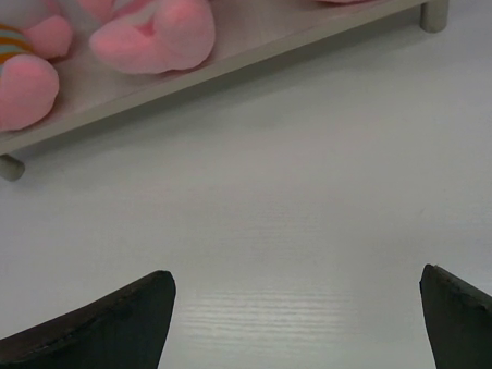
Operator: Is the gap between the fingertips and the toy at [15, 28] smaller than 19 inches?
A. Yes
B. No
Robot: A
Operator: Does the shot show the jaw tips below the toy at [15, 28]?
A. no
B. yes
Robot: B
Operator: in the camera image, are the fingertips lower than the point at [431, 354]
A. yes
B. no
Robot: B
